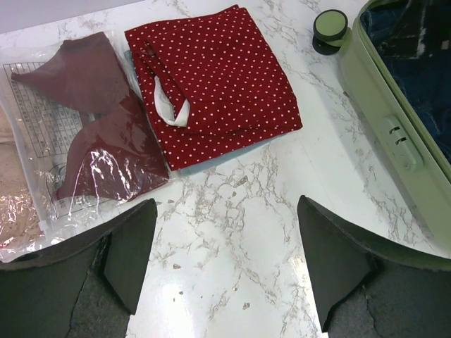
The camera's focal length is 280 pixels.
Input: Compared with the left side of the image, does the right side show more or less of the luggage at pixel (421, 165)?
Output: more
Input: Would a small move of the gripper to the camera's right take it farther from the luggage?
Output: no
Input: Suppose the arm on whichever side of the frame is closer handles the maroon garment at pixel (115, 158). Is that the left-side arm?
Output: yes
